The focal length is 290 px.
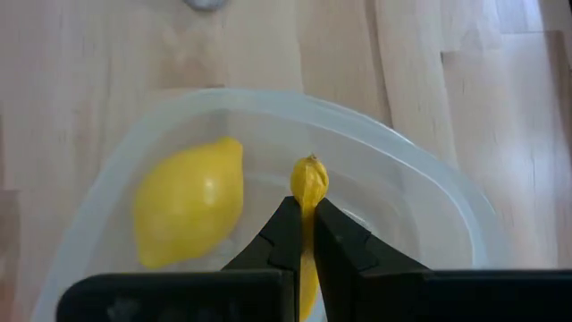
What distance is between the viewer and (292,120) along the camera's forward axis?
0.164m

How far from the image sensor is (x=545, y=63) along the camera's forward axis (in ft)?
0.603

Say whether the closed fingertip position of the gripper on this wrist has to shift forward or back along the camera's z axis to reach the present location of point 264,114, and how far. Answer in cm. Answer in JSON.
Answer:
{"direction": "forward", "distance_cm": 5.3}

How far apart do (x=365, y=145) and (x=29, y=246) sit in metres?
0.183

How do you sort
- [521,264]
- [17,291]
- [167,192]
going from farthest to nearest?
[521,264], [17,291], [167,192]

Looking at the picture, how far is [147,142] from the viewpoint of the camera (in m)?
0.155

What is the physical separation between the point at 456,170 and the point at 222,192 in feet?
0.447

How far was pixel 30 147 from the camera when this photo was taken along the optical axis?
149mm

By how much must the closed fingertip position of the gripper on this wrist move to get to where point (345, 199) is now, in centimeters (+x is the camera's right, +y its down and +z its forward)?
(2.3, 0.3, 5.3)

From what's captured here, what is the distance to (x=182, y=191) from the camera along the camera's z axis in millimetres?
113

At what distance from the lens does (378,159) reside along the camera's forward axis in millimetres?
166

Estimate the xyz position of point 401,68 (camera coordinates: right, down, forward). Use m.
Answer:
(0.070, -0.055, 0.174)

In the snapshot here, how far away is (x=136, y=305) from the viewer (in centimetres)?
3.6

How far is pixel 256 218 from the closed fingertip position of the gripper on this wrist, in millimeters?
55

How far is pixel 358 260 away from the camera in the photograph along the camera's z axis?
64 millimetres

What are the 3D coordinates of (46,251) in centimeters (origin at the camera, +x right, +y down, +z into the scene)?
(-12.0, 4.6, 14.5)

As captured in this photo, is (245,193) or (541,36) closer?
(245,193)

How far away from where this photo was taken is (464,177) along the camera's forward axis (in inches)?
6.71

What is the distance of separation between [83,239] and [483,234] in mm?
220

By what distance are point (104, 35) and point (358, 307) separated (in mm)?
180

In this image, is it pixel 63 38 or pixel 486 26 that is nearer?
pixel 63 38

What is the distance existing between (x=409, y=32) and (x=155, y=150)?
16.3 centimetres

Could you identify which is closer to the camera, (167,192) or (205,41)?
(167,192)

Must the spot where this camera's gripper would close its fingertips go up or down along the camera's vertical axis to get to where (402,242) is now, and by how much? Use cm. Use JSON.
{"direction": "down", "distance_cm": 2.7}

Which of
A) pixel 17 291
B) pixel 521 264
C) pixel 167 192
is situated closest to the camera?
pixel 167 192

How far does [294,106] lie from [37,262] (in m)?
0.153

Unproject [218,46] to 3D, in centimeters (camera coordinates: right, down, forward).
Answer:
(-3.7, -6.4, 16.4)
